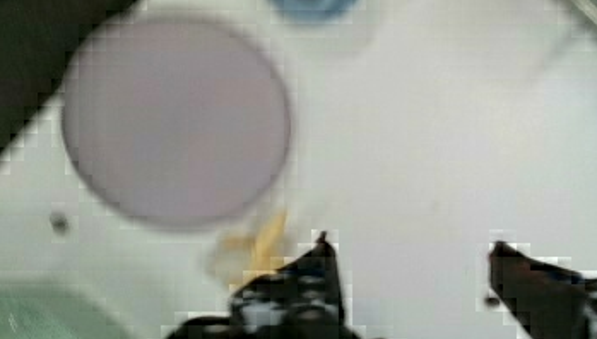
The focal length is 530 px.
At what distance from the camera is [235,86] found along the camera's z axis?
0.513m

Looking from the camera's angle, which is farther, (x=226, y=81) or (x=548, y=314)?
(x=226, y=81)

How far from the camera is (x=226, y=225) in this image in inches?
20.52

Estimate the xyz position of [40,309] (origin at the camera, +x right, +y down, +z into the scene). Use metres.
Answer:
(-0.252, 0.136, 0.524)

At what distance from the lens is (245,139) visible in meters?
0.512

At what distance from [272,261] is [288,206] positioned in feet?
0.182

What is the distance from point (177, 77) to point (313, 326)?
440 mm

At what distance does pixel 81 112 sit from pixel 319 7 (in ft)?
0.817

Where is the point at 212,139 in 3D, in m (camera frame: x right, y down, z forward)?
(-0.083, -0.029, 0.512)

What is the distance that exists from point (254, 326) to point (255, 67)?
0.427 m

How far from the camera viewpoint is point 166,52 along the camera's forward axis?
1.679 feet

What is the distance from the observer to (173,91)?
1.677ft

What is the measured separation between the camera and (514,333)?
1.614 feet

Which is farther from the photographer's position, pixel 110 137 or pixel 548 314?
pixel 110 137

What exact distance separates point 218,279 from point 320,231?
4.47 inches

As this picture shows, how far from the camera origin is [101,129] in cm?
51.0

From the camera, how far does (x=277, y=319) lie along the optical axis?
4.38 inches

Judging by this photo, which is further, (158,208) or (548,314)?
(158,208)

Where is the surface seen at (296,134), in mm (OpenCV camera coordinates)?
(-2, -34, 517)

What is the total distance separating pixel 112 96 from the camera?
0.509 m

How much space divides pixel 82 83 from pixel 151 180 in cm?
11.2
